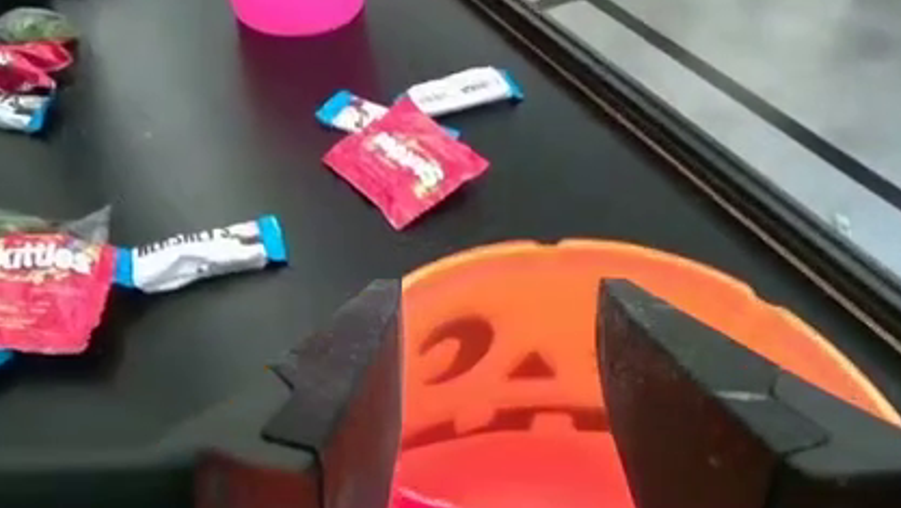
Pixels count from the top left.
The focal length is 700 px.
Need to know: does aligning with the red candy packet located at (405, 165) require a leftward move of the jaws? Answer yes or no.
yes
Please estimate how far the red candy packet located at (405, 165) lies ahead of the gripper tips along its pointing axis.
0.332 metres
